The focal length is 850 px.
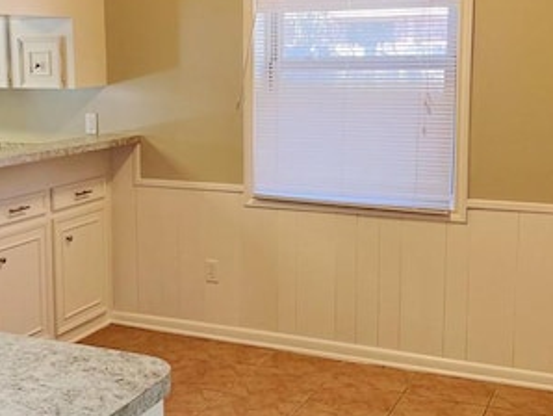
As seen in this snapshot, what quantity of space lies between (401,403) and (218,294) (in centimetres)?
115

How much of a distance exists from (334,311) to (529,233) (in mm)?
963

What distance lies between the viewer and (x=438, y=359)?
403cm

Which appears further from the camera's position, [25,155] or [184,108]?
[184,108]

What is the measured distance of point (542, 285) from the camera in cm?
382

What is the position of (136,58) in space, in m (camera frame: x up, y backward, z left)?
(0.78, -4.36, 0.73)

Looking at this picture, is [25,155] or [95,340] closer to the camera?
[25,155]

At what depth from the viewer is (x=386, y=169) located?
3.98 m

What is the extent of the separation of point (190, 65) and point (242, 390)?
1.61m

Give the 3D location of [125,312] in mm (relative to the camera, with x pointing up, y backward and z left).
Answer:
(-573, -4614, 827)

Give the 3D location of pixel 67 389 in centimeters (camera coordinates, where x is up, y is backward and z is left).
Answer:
(-30, -139, 34)

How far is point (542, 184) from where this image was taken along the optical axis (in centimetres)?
376

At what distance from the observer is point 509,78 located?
12.2 ft

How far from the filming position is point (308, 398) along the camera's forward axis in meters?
3.71

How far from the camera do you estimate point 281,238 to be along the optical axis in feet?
13.9

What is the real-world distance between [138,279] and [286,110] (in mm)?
1254

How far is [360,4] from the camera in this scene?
152 inches

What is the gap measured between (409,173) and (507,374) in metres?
0.98

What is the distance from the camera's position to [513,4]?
3.67 m

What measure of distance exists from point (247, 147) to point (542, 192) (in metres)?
1.35
